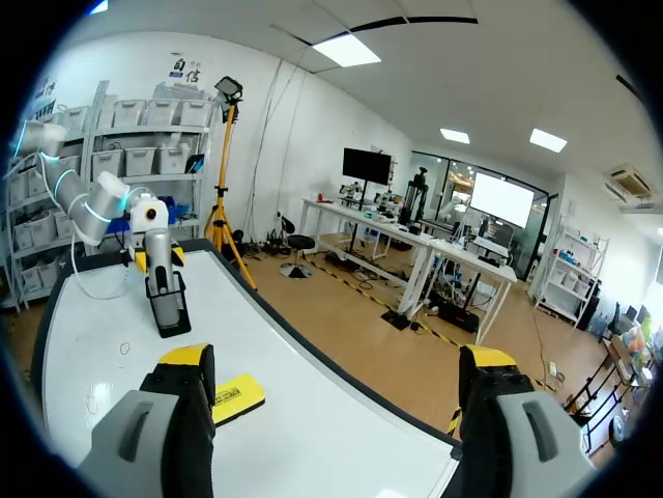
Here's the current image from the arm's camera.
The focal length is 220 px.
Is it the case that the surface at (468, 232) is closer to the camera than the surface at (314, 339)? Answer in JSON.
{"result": false}
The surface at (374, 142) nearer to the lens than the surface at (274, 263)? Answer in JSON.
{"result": false}
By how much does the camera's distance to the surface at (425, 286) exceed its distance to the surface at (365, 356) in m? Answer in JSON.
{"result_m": 0.95}
